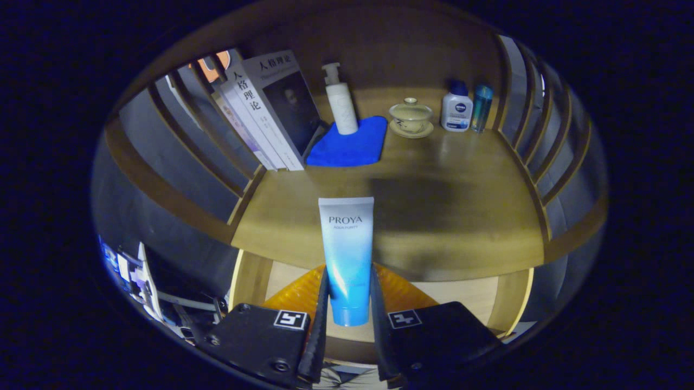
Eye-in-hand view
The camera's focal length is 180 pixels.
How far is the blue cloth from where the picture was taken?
roughly 12.5 inches
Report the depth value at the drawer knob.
not in the image
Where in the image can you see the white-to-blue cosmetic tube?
(347,254)
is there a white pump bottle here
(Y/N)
Y
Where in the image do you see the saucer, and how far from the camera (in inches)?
(411,135), 11.8 inches
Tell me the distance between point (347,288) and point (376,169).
roughly 8.5 inches
